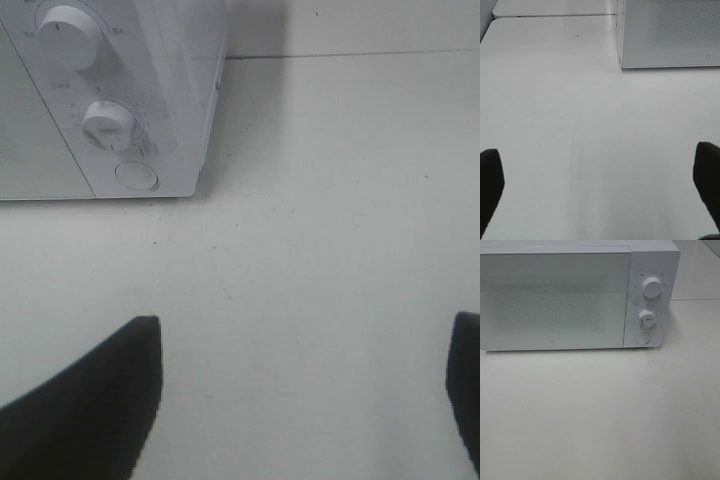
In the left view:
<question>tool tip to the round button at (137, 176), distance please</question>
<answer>approx. 36.2 cm</answer>
